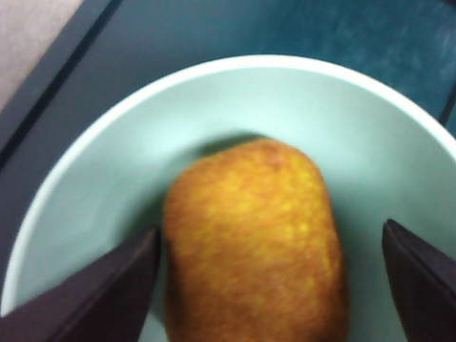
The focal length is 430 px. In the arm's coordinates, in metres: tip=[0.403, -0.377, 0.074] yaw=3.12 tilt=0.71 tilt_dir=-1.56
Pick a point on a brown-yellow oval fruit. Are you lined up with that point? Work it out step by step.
Brown-yellow oval fruit: pixel (258, 255)
Where the gripper would land if lowered straight down: (276, 234)
Gap right in the image ≈ -0.005 m
Gap up in the image ≈ -0.006 m
Image right, in the arm's axes = (cos(yaw), sin(yaw)) = (cos(3.12), sin(3.12)) = (-1.000, 0.022)
Image up, in the arm's axes = (-sin(yaw), cos(yaw)) = (-0.022, -1.000)
Move = gap right × image right + gap up × image up = -0.005 × (-1.000, 0.022) + (-0.006) × (-0.022, -1.000) = (0.005, 0.006) m
Goal = tip + move = (0.403, -0.377) + (0.005, 0.006) = (0.408, -0.371) m
Length of the move = √(0.005² + 0.006²) = 0.008 m
Lined up (within 0.02 m)? 0.008 < 0.02, so yes
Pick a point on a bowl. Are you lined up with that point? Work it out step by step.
Bowl: pixel (342, 92)
Where the gripper would land if lowered straight down: (276, 234)
Gap right in the image ≈ 0.020 m
Gap up in the image ≈ 0.038 m
Image right, in the arm's axes = (cos(yaw), sin(yaw)) = (cos(3.12), sin(3.12)) = (-1.000, 0.022)
Image up, in the arm's axes = (-sin(yaw), cos(yaw)) = (-0.022, -1.000)
Move = gap right × image right + gap up × image up = 0.020 × (-1.000, 0.022) + 0.038 × (-0.022, -1.000) = (-0.021, -0.038) m
Goal = tip + move = (0.403, -0.377) + (-0.021, -0.038) = (0.382, -0.415) m
Length of the move = √((-0.021)² + (-0.038)²) = 0.043 m
Lined up (within 0.02 m)? 0.043 ≥ 0.02, so no
